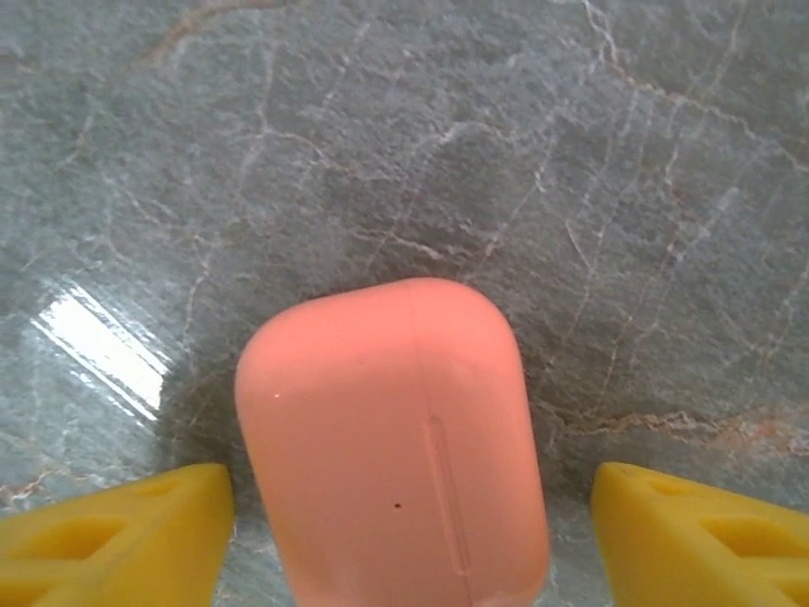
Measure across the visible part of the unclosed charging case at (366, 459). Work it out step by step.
Actual size ≈ 4.2 cm
Endpoints: (256, 478), (531, 432)
Size in the image = √((531 - 256)² + (478 - 432)²) = 279 px
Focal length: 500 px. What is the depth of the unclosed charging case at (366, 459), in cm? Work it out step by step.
Distance from the camera = focal length × actual size / size in the image = 500 × 4.2 / 279 = 7.5 cm
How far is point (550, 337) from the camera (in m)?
0.089
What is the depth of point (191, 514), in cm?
7.8
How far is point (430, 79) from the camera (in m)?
0.080
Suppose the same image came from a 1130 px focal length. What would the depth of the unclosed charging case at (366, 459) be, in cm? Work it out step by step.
Distance from the camera = focal length × actual size / size in the image = 1130 × 4.2 / 279 = 17.0 cm
